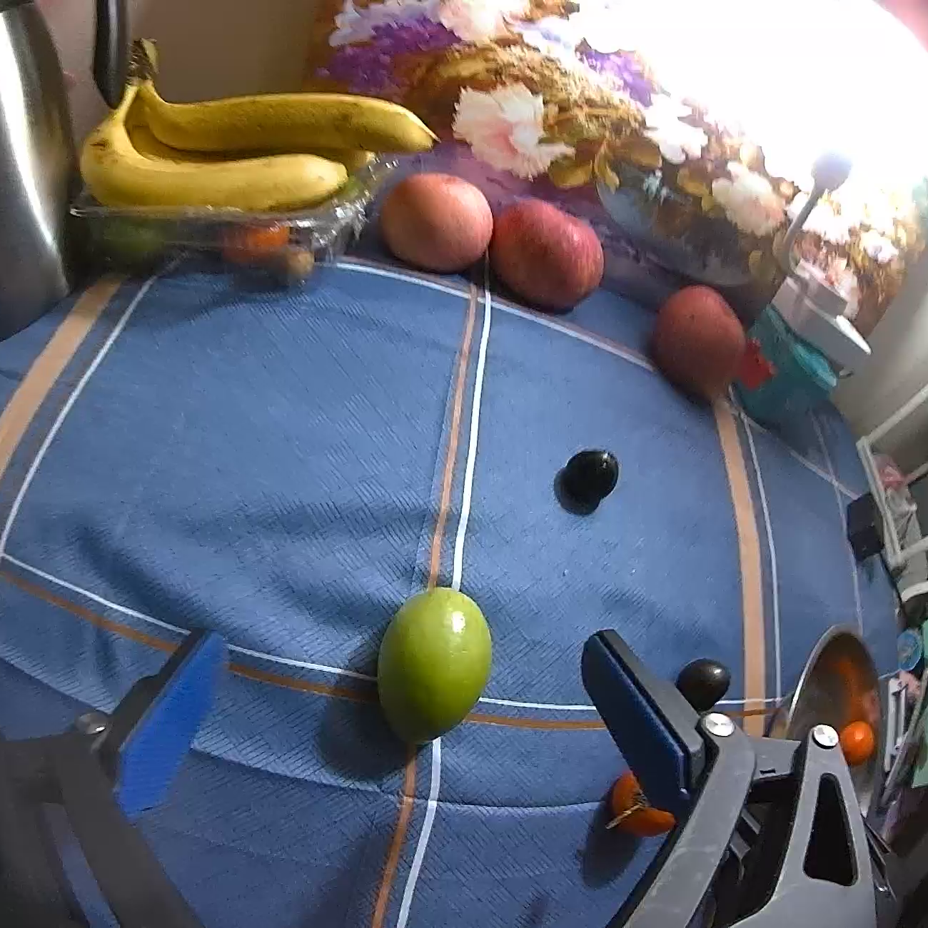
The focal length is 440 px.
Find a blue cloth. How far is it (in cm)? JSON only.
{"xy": [245, 465], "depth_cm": 17.4}
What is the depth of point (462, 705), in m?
0.128
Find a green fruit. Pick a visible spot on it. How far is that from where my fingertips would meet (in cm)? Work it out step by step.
Where the fingertips would meet: at (400, 616), depth ≈ 13.1 cm
Green fruit: at (435, 655), depth ≈ 12.7 cm
Forward = object depth - fingertip depth = 12.7 - 13.1 = -0.4 cm
Right of the fingertips ≈ 1.1 cm
Down from the fingertips ≈ 1.2 cm
Straight-line distance = √(forward² + right² + down²) = √((-0.4)² + 1.1² + 1.2²) = 1.7 cm
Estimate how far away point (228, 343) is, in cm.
19.8
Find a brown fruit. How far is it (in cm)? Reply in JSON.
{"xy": [546, 253], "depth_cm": 22.6}
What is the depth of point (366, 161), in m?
0.207
